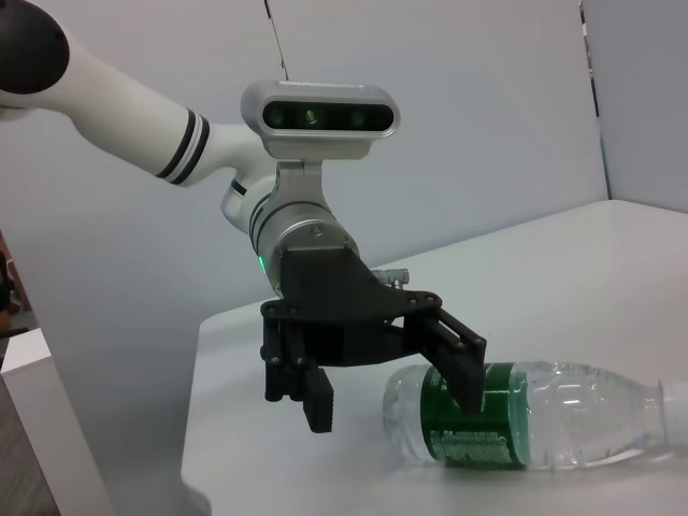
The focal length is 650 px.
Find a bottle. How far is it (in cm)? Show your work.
Position in the image: (557, 416)
Opposite edges: (535, 362), (535, 468)
Apparent size = 468 - 362 = 106 px
Physical size ~ 5.9 cm
Depth = focal length * physical size / apparent size = 650 * 5.9 / 106 = 36.2 cm
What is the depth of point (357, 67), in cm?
83.2
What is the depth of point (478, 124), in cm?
87.5
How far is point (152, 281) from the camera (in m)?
0.854
